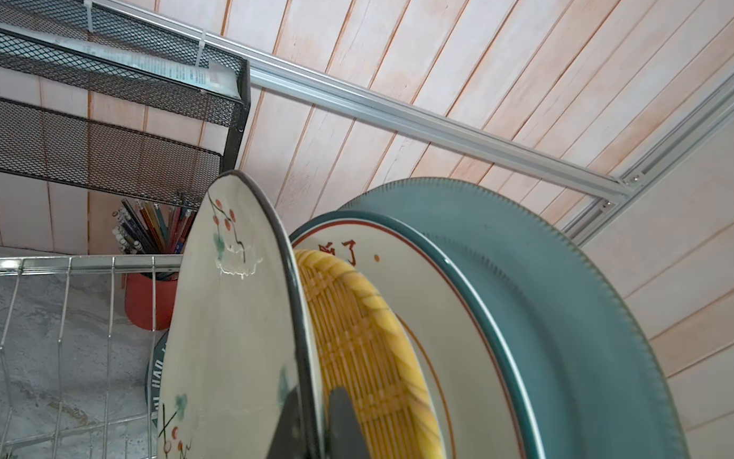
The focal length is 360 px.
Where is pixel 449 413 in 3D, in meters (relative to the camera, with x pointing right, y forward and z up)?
(0.029, 0.143, -0.064)

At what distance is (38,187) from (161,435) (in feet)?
1.48

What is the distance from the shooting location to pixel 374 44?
464mm

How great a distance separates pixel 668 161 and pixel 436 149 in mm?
427

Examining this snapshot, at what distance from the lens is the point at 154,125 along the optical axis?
17.50 inches

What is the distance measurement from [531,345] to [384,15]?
1.365 feet

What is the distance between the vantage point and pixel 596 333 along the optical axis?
0.14 meters

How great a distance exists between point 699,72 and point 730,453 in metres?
0.54

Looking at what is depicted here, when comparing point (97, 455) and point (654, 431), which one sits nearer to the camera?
point (654, 431)

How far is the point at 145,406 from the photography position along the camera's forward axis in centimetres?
44.0

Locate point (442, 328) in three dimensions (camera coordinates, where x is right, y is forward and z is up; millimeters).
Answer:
(28, 145, -35)

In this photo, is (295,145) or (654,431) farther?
(295,145)

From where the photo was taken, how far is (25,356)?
0.40m

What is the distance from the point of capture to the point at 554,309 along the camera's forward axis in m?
0.15

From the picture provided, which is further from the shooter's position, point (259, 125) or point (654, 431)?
point (259, 125)

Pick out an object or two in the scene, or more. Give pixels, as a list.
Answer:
- floral plate (225, 347)

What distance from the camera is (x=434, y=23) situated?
470 mm

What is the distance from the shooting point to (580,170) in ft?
2.31
